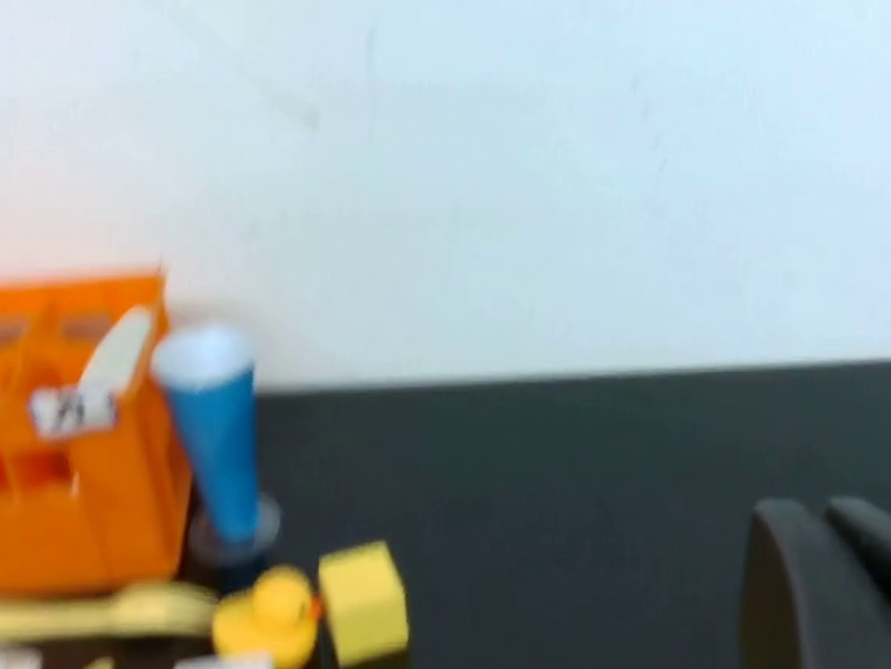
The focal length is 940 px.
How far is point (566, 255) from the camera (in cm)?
67.6
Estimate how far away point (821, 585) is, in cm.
9.3
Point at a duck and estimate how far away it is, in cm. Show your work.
Position in the image: (272, 618)
Edges: (219, 602), (318, 625)
Apparent span = sqrt((318 - 219)^2 + (625 - 602)^2) = 102 px
Real span: about 5.5 cm
Depth = focal length * real span / apparent span = 940 * 5.5 / 102 = 50.7 cm
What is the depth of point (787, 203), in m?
0.657
